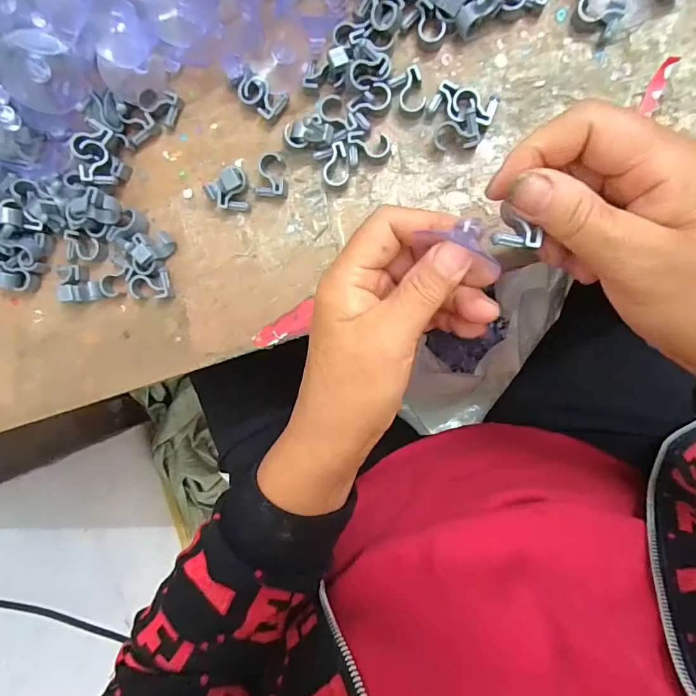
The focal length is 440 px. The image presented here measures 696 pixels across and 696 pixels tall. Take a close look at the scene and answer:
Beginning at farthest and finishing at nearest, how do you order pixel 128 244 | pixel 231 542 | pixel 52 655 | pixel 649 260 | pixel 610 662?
pixel 52 655 → pixel 128 244 → pixel 231 542 → pixel 610 662 → pixel 649 260

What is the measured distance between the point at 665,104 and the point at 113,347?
0.36m

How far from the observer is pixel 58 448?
0.84 metres

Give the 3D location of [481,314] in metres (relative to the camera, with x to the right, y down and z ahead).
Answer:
(0.062, -0.015, 0.204)

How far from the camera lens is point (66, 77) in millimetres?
259

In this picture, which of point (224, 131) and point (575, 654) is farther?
point (224, 131)

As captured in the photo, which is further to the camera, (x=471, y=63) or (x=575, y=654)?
(x=471, y=63)

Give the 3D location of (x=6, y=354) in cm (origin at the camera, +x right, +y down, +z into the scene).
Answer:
(-23.4, 0.4, 30.0)

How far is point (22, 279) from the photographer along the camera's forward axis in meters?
0.28

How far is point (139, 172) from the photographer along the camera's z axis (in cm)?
28.3

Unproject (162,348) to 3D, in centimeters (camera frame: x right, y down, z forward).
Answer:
(-12.0, 0.0, 28.3)

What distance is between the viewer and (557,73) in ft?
0.82

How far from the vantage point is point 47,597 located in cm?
66.4

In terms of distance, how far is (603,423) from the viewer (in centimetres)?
39.5

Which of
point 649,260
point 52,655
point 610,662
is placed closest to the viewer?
point 649,260

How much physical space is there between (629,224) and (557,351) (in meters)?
0.31

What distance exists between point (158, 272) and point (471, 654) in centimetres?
27.0

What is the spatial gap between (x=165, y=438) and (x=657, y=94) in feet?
3.02

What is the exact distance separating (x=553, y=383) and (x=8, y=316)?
460 millimetres

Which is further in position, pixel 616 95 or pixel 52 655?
pixel 52 655

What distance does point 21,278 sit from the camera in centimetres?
28.5

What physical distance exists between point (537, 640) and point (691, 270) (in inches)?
6.82

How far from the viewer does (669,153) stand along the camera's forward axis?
0.514 feet
